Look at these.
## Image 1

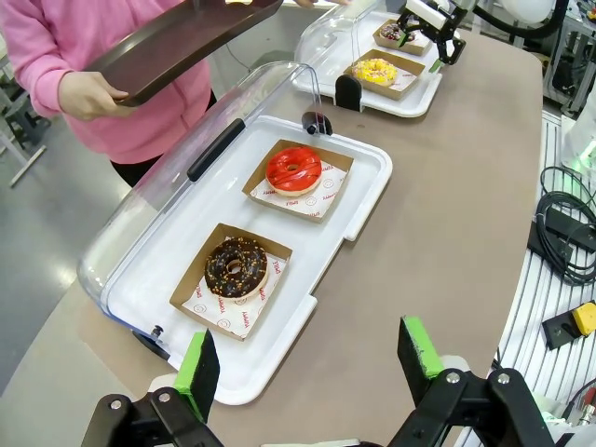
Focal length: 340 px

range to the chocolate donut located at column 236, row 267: 0.460 m
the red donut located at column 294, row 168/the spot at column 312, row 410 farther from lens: The red donut located at column 294, row 168
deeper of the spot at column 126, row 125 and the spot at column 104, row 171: The spot at column 104, row 171
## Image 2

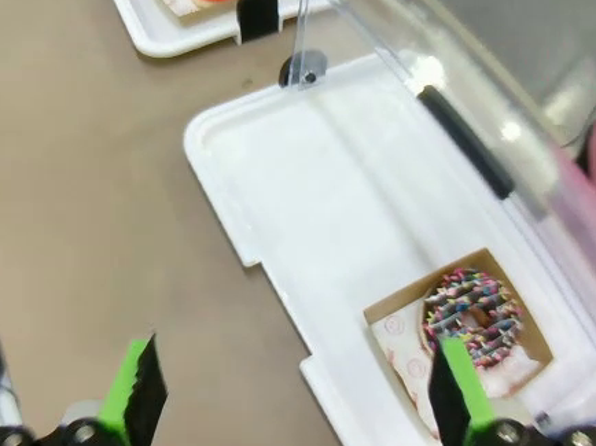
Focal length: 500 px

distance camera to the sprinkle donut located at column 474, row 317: 0.416 m
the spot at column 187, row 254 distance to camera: 0.472 m
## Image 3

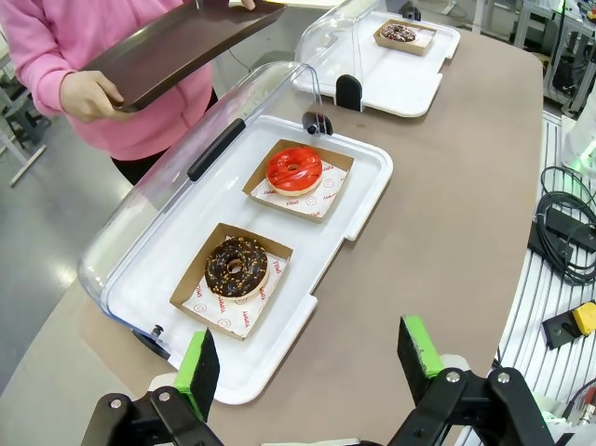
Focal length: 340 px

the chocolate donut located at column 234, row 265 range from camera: 0.461 m
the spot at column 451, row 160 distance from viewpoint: 0.553 m
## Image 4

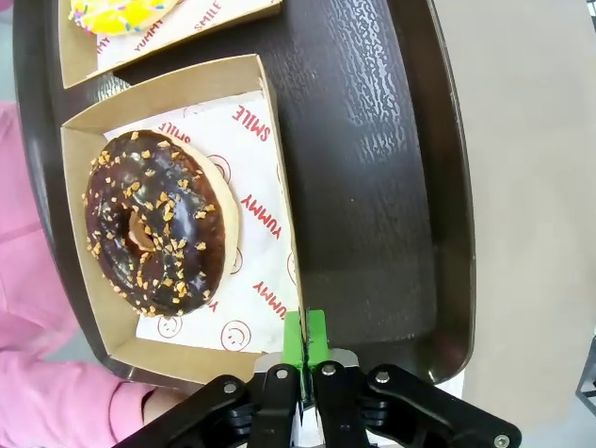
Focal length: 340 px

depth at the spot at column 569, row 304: 0.368 m
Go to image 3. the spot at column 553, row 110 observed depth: 1.737 m
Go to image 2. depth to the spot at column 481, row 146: 0.301 m
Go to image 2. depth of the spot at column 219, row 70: 0.581 m
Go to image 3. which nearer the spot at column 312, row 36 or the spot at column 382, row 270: The spot at column 382, row 270
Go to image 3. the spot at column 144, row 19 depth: 0.503 m
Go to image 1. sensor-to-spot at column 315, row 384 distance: 0.395 m
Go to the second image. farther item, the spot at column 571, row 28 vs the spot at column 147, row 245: The spot at column 571, row 28
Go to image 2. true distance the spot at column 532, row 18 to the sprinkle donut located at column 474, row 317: 2.196 m
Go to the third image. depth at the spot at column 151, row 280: 0.500 m
